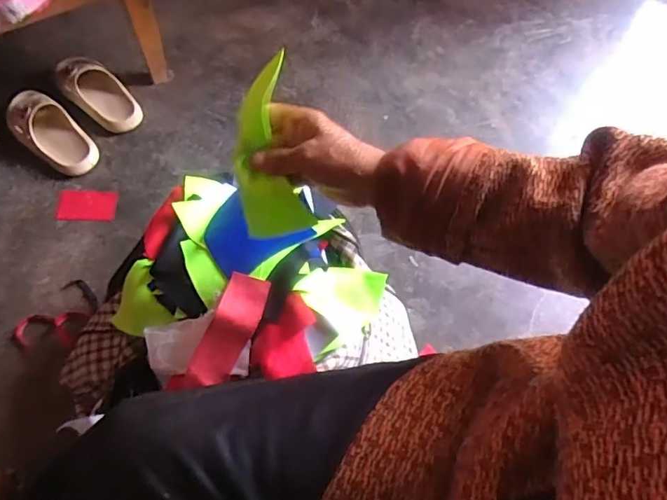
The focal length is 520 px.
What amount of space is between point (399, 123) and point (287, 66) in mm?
267

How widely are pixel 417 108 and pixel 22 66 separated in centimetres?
83.2

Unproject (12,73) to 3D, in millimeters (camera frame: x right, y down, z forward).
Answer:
(-676, -373, 1050)

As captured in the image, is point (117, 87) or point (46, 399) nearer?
point (46, 399)

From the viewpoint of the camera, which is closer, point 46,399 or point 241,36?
point 46,399

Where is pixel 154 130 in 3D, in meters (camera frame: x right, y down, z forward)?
(-0.350, -0.233, 0.991)

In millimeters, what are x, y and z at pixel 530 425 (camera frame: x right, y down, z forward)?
(110, 99, 299)

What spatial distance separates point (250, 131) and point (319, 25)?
772 mm

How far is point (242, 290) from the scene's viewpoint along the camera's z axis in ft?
1.931

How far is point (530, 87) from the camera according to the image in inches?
43.87

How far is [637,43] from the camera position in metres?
1.293

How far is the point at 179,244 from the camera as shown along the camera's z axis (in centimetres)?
64.6

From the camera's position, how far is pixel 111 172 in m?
0.933

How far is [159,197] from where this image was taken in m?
0.929

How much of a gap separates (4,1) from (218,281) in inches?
17.61

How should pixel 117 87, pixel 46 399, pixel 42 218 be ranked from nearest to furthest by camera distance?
pixel 46 399 → pixel 42 218 → pixel 117 87

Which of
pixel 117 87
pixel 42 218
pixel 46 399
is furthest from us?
pixel 117 87

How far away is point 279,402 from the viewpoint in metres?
0.380

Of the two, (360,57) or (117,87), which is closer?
(117,87)

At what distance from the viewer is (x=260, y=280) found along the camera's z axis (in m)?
0.593

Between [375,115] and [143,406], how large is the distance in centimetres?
80.9

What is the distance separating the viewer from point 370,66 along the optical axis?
1.106 m

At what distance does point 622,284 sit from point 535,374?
0.526 ft
